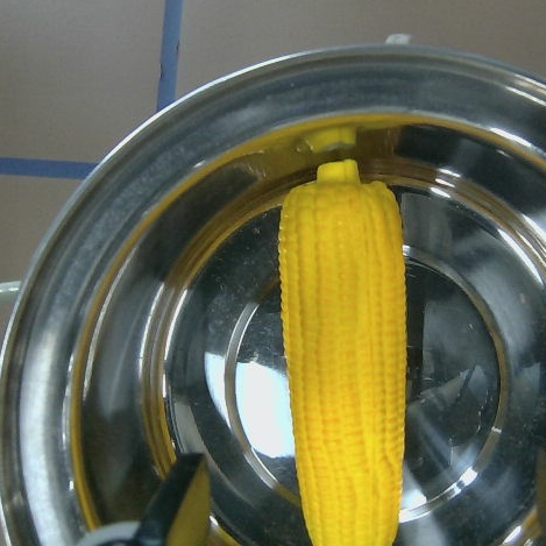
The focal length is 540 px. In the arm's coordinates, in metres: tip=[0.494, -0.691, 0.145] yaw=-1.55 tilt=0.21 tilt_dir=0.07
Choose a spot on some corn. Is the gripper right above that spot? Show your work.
Corn: at (341, 222)
Where the gripper would land: (363, 431)
Offset right in the image ≈ -0.006 m
Offset up in the image ≈ 0.079 m
Image right, in the arm's axes = (cos(yaw), sin(yaw)) = (cos(-1.55), sin(-1.55)) = (0.021, -1.000)
Image up, in the arm's axes = (-sin(yaw), cos(yaw)) = (1.000, 0.021)
Move = offset right × image right + offset up × image up = -0.006 × (0.021, -1.000) + 0.079 × (1.000, 0.021) = (0.079, 0.008) m
Goal = tip + move = (0.494, -0.691) + (0.079, 0.008) = (0.573, -0.683) m
Distance to move = √(0.079² + 0.008²) = 0.079 m
Lined up (within 0.02 m)? 0.079 ≥ 0.02, so no
